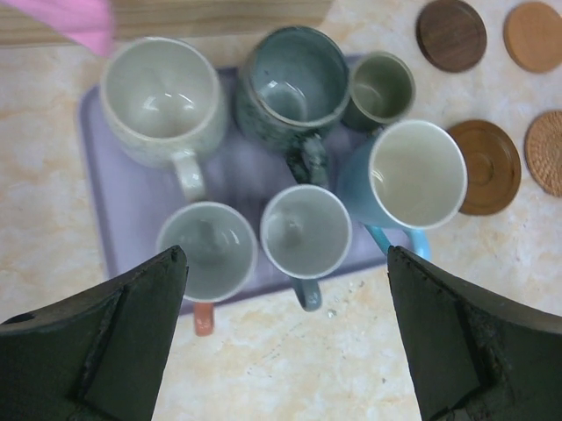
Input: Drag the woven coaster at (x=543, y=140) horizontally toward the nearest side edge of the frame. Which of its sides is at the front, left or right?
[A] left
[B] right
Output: B
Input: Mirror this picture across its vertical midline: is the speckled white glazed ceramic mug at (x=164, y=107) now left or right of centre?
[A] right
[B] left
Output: A
